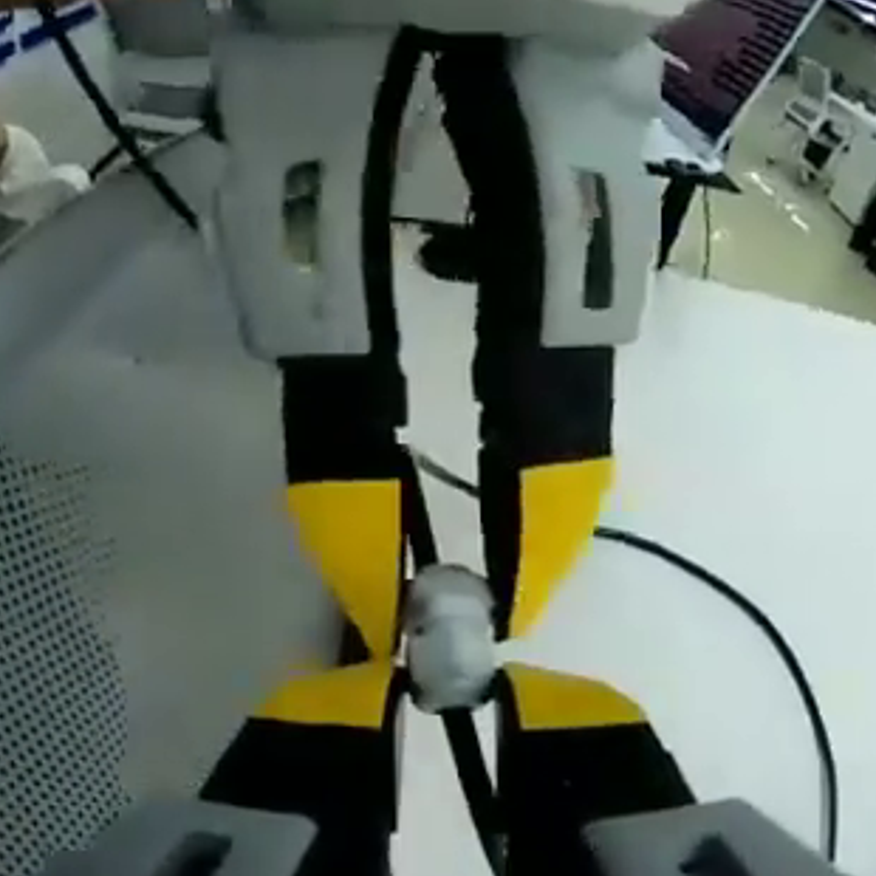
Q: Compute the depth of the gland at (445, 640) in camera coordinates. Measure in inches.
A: 4.3 in.
